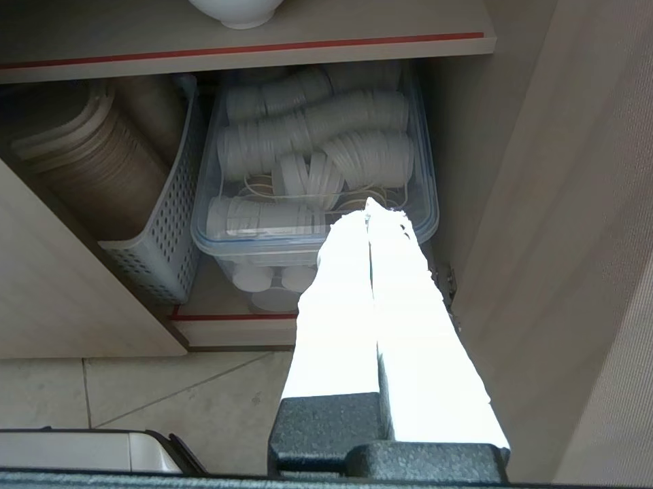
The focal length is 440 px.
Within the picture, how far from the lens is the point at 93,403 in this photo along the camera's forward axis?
0.741 meters

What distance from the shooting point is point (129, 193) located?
0.591 m

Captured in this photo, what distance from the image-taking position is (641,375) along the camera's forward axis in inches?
7.41

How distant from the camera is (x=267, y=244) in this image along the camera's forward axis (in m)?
0.524

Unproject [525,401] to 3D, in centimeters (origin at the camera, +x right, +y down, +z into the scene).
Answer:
(15.3, 12.1, 33.6)

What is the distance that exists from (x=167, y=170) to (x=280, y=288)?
0.794ft

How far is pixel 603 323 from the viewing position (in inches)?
8.35

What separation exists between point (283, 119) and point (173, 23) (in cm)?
24.0

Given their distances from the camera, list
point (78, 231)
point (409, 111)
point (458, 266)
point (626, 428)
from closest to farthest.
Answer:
point (626, 428)
point (78, 231)
point (458, 266)
point (409, 111)

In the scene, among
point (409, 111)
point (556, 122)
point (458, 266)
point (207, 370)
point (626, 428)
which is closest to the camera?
point (626, 428)

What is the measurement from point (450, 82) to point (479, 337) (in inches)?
11.43

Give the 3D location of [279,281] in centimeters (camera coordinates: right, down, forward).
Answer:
(-6.8, 5.4, 64.4)

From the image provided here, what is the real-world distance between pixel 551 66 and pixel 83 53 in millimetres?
402

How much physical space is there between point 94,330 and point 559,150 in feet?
2.061

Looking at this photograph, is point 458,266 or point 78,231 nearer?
point 78,231

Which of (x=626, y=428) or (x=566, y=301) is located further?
(x=566, y=301)

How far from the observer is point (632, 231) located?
18.2cm

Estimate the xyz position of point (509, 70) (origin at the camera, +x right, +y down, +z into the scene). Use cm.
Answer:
(13.0, -12.4, 31.2)

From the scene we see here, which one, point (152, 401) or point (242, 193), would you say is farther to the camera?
point (152, 401)

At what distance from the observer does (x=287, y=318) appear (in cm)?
67.6

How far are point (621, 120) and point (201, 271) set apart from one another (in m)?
0.679

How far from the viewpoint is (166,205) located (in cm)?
62.1

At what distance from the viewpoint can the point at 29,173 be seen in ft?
1.250
